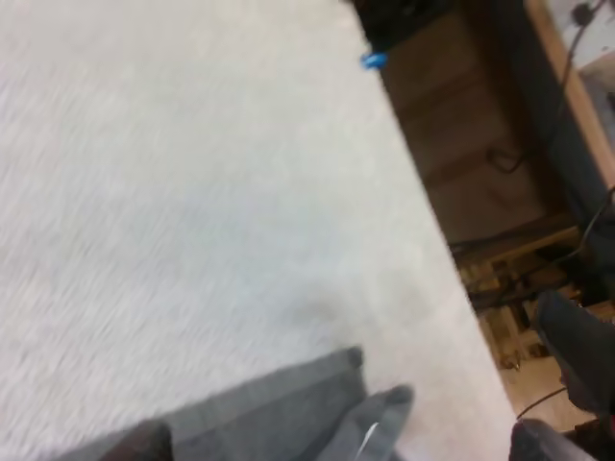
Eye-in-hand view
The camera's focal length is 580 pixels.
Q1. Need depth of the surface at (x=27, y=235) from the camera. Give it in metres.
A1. 0.195 metres

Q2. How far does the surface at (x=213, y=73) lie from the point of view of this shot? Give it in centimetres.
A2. 30.9 centimetres

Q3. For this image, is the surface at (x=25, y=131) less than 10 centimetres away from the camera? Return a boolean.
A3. false

